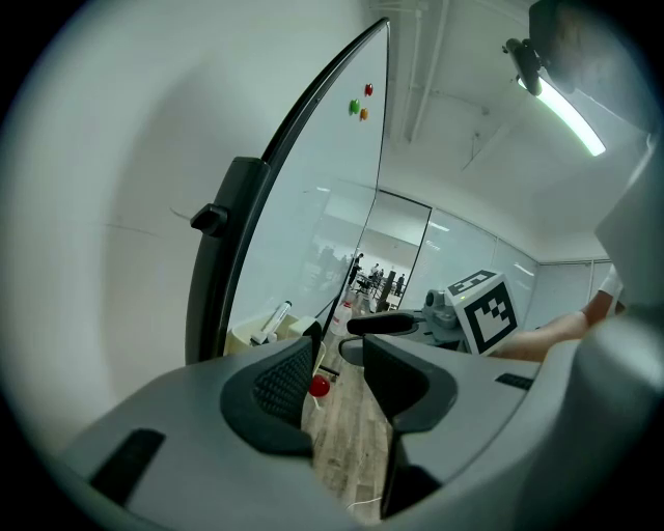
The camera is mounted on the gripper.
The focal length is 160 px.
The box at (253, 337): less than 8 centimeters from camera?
no
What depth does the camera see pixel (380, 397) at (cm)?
That's 7.5 centimeters.
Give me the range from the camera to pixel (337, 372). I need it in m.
Somewhere near 1.234 meters.
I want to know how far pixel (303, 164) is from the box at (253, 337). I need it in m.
The distance is about 0.199 meters.
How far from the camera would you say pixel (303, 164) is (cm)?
It's 17.6 centimeters away.
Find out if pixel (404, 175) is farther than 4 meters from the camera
no
